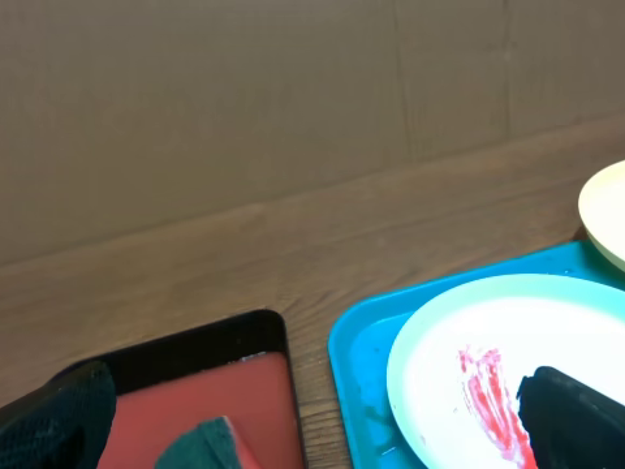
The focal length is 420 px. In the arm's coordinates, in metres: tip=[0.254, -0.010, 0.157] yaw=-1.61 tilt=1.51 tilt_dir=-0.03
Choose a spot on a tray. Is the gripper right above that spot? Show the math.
Tray: at (358, 358)
Where the gripper would land: below the image
Gap right in the image ≈ -0.004 m
Gap up in the image ≈ 0.164 m
Image right, in the arm's axes = (cos(yaw), sin(yaw)) = (cos(-1.61), sin(-1.61)) = (-0.039, -0.999)
Image up, in the arm's axes = (-sin(yaw), cos(yaw)) = (0.999, -0.039)
Move = gap right * image right + gap up * image up = -0.004 * (-0.039, -0.999) + 0.164 * (0.999, -0.039) = (0.164, -0.002) m
Target = tip + move = (0.254, -0.010) + (0.164, -0.002) = (0.418, -0.012) m
Distance to move = sqrt(0.164^2 + (-0.002)^2) = 0.164 m
Lined up (within 0.02 m)? 0.164 >= 0.02, so no
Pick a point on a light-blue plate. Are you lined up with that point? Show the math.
Light-blue plate: at (554, 352)
Where the gripper would land: below the image
Gap right in the image ≈ 0.127 m
Gap up in the image ≈ 0.140 m
Image right, in the arm's axes = (cos(yaw), sin(yaw)) = (cos(-1.61), sin(-1.61)) = (-0.039, -0.999)
Image up, in the arm's axes = (-sin(yaw), cos(yaw)) = (0.999, -0.039)
Move = gap right * image right + gap up * image up = 0.127 * (-0.039, -0.999) + 0.140 * (0.999, -0.039) = (0.135, -0.132) m
Target = tip + move = (0.254, -0.010) + (0.135, -0.132) = (0.389, -0.142) m
Distance to move = sqrt(0.135^2 + (-0.132)^2) = 0.189 m
Lined up (within 0.02 m)? 0.189 >= 0.02, so no
